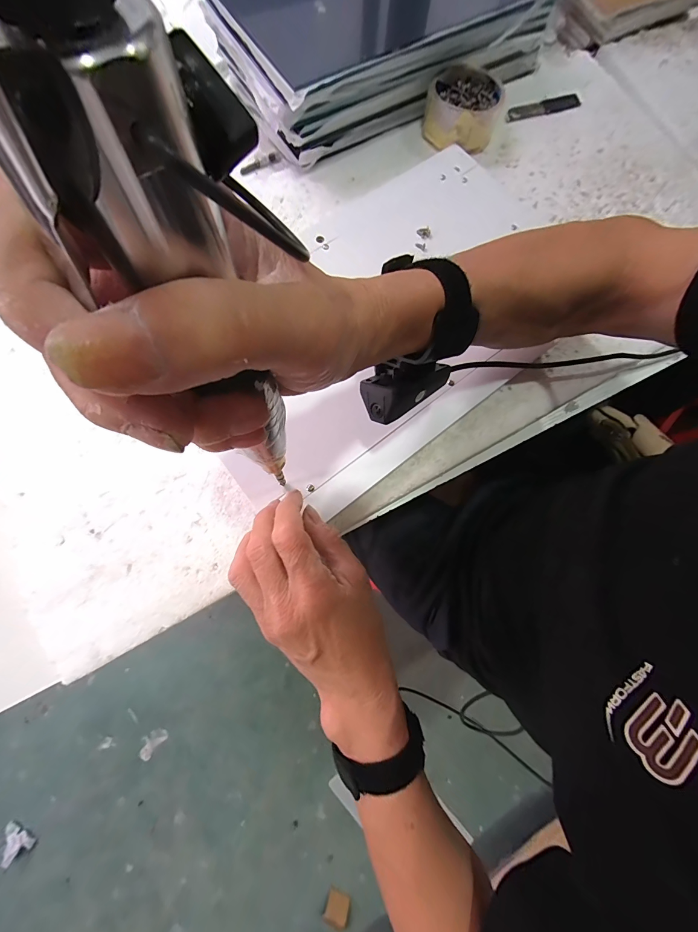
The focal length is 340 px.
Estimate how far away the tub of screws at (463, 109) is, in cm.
39.7
